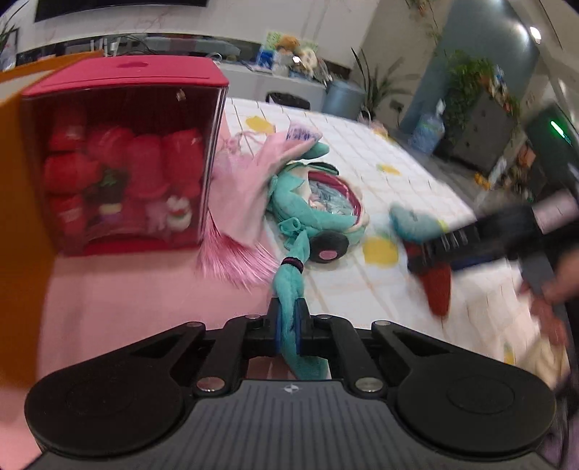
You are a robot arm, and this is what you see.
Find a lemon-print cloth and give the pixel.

(362,145)

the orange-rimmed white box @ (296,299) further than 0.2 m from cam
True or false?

Not visible.

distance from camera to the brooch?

Brooch not found.

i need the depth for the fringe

Approx. 0.212 m.

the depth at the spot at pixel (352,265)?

Approx. 0.231 m.

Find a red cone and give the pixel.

No red cone in this image.

